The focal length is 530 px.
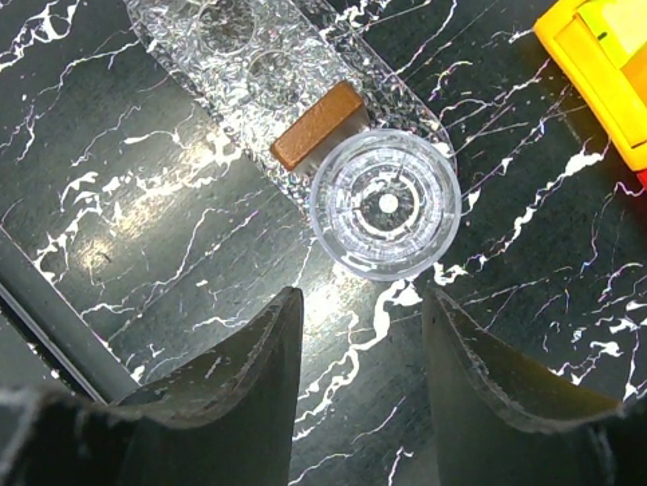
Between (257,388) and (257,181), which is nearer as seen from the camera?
(257,388)

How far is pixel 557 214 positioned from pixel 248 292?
0.233 m

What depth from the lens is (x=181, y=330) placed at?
0.407 metres

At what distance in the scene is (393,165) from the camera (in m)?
0.317

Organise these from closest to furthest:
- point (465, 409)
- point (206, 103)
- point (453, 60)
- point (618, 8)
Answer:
point (465, 409) → point (618, 8) → point (453, 60) → point (206, 103)

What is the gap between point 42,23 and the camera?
0.404 metres

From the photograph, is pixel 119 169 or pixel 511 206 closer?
pixel 511 206

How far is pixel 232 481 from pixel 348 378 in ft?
1.079

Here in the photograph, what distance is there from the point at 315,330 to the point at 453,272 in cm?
11.0

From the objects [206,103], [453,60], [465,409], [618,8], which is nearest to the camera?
[465,409]

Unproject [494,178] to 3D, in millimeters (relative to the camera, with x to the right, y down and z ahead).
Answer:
(123, -46, 367)

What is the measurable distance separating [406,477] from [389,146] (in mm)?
251

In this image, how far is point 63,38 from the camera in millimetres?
402

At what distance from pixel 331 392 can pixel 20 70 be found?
0.335 metres

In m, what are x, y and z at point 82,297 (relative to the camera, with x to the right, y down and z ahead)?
(-0.183, 0.042, 0.416)

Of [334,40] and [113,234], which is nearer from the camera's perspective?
[334,40]

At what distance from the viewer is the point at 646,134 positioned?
12.35 inches

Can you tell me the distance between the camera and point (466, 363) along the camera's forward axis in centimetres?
8.9

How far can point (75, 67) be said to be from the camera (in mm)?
403

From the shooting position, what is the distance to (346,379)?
1.287ft

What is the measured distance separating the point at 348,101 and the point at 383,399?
0.220 metres

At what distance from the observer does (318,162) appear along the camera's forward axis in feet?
1.081

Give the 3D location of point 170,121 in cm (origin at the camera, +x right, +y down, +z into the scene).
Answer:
(-11.2, -9.0, 39.6)
